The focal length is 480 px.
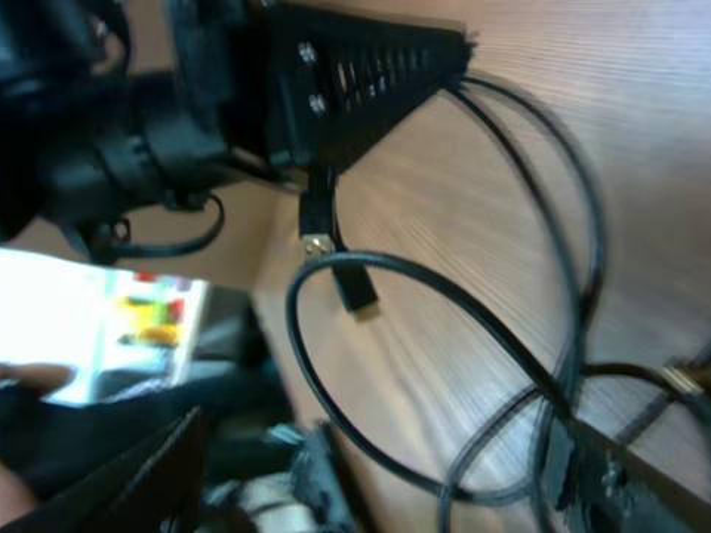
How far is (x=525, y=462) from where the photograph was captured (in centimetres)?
27.0

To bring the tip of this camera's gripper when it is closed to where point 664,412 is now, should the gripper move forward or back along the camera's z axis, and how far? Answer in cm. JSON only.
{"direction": "forward", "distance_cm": 10.9}

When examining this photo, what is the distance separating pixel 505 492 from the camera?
279mm

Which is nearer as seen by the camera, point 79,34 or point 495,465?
point 79,34

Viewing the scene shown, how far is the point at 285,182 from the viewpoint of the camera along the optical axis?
20.5 centimetres

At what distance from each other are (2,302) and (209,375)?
3.171 ft

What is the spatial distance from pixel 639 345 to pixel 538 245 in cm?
8.4

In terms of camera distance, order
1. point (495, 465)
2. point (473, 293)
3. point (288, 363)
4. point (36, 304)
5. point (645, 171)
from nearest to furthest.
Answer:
point (645, 171) → point (495, 465) → point (473, 293) → point (288, 363) → point (36, 304)

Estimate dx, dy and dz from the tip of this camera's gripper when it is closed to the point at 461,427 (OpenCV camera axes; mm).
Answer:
(66, 74, 227)

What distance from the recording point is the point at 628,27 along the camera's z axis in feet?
0.790

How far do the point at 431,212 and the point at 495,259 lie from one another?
0.087m

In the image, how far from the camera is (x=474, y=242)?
1.085 ft

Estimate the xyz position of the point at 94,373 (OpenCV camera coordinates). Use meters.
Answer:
(-1.285, 0.530, 2.442)

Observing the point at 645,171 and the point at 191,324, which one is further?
the point at 191,324

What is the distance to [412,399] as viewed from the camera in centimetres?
37.5

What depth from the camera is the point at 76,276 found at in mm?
2319

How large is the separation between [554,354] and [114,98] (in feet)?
0.802

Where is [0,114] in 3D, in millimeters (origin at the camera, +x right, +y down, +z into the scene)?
(-143, -61, 201)

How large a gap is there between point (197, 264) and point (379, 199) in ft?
1.402

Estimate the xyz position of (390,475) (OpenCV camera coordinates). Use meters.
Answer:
(0.029, 0.171, 0.391)

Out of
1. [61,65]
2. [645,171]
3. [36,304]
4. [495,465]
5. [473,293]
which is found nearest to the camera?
[61,65]

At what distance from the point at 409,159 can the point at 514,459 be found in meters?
0.258

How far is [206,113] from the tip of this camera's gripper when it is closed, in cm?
13.3

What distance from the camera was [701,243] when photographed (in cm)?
19.8

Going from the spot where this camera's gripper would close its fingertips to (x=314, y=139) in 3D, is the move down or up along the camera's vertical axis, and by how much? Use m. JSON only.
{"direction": "up", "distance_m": 0.083}

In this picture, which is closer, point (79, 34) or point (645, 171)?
point (79, 34)

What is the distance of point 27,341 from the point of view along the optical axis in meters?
2.322
